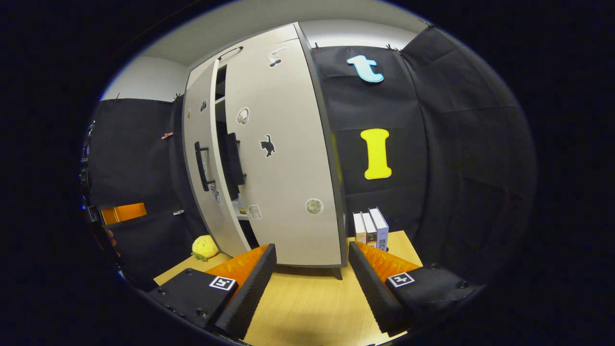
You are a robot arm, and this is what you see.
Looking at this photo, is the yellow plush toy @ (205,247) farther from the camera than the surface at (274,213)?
Yes.
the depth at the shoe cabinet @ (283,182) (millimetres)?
The shoe cabinet @ (283,182) sits about 370 mm away.
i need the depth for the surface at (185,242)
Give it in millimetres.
Maybe 830 mm.
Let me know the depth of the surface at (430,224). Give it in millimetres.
It's about 710 mm away.
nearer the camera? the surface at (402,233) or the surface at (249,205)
The surface at (249,205) is in front.
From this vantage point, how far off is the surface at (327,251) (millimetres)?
The depth is 399 mm.
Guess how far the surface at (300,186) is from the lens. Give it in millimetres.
Estimated at 365 mm.
